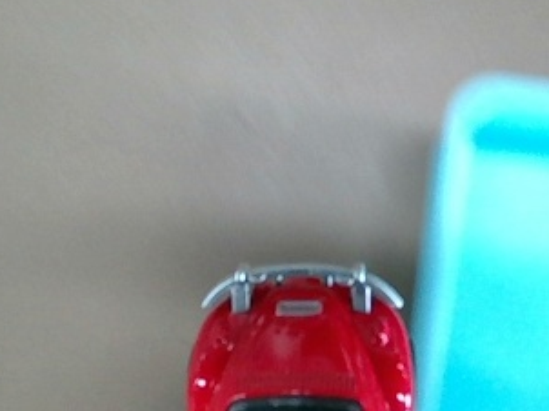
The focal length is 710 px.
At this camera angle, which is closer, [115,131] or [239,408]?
[239,408]

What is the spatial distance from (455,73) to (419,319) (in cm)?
10.3

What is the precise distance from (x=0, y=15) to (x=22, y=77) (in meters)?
0.026

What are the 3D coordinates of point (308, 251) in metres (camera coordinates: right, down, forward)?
(0.015, 0.020, 0.298)

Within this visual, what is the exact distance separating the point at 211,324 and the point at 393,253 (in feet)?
0.544

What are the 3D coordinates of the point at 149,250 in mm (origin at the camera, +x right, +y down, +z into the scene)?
(-51, 19, 303)

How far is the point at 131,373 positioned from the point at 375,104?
15.4 centimetres

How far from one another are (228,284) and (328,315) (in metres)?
0.023

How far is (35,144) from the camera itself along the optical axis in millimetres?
304

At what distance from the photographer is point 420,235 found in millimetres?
293

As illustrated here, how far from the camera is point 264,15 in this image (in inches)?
11.55

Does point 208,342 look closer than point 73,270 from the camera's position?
Yes

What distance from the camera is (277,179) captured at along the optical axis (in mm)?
297

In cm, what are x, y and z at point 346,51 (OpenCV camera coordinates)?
(3.0, -6.4, 29.1)

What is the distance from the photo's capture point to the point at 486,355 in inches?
11.57

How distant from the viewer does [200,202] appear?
11.82 inches

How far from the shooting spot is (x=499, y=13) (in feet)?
0.936

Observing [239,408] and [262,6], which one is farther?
[262,6]

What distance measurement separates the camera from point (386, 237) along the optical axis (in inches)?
11.61

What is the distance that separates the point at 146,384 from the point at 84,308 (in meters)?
0.042

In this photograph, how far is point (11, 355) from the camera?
0.311m
